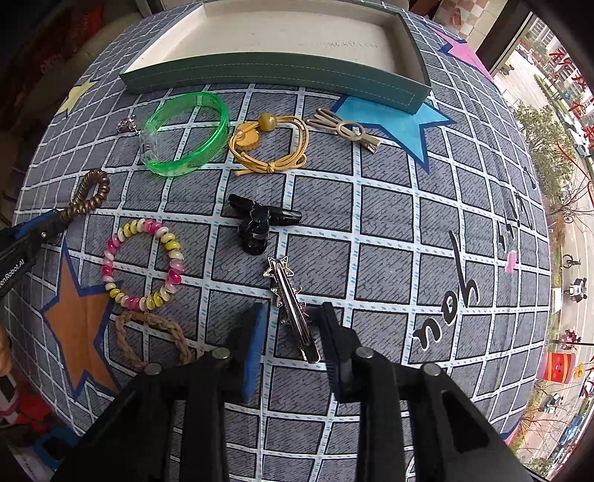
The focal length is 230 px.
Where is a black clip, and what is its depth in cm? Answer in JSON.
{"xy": [260, 223], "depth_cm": 12.0}
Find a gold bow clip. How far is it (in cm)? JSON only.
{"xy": [345, 130], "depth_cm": 14.3}
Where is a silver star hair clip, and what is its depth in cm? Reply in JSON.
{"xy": [293, 315], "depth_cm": 12.2}
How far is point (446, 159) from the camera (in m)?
0.143
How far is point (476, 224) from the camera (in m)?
0.134
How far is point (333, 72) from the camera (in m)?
0.131
